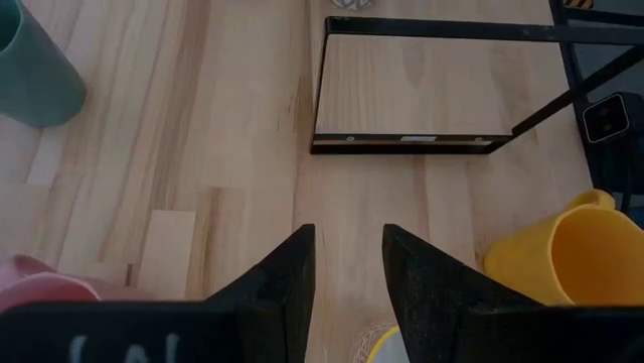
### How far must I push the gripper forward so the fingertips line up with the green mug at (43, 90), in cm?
20.0 centimeters

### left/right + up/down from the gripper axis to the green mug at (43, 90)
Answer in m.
left by 0.260 meters, up by 0.036 meters

